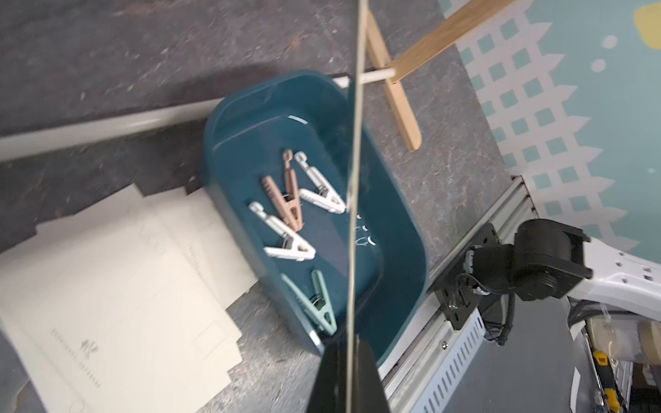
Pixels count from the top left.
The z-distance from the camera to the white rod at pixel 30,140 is 20.6 centimetres.
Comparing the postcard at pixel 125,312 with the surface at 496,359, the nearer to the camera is the postcard at pixel 125,312.
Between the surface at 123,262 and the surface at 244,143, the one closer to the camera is the surface at 123,262.
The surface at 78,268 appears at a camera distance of 22.5 centimetres.
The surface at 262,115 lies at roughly 31.9 centimetres from the camera.
